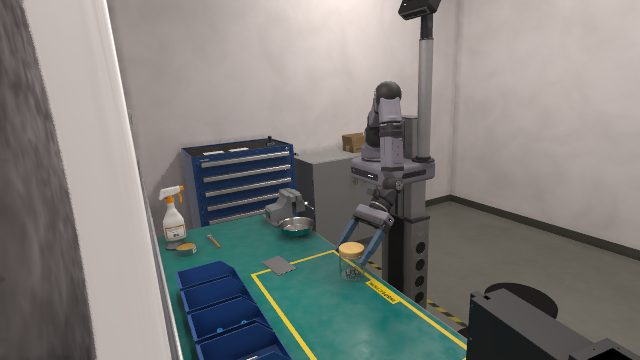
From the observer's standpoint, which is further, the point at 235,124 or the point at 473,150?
the point at 473,150

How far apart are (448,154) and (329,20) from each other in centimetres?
197.7

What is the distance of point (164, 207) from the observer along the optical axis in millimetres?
2530

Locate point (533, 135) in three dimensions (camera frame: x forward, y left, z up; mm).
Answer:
(3063, -1890, 394)

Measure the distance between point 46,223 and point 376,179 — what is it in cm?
108.7

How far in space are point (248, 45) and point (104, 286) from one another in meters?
2.80

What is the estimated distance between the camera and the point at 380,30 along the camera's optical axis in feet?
10.21

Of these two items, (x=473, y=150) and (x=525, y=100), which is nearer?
(x=525, y=100)

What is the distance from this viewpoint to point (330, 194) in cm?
268.8

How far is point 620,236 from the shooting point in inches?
103.10

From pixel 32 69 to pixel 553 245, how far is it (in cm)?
336.9

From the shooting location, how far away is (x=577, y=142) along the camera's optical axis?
2768 millimetres

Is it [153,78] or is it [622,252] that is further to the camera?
[622,252]

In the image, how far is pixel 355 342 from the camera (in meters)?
0.82

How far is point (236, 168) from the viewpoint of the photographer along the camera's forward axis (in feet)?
7.37

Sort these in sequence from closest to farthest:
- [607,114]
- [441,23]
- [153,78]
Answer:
[153,78] < [607,114] < [441,23]

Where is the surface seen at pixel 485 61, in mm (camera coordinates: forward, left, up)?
(3348, -1601, 1146)

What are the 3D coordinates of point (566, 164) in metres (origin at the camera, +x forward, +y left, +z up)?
(2.866, -2.042, 0.128)

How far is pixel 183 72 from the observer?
2411 millimetres

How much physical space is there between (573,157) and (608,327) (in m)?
1.44

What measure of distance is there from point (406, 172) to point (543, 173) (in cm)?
235.8

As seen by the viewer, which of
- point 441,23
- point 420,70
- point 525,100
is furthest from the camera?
point 441,23

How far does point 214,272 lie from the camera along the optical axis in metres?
1.09
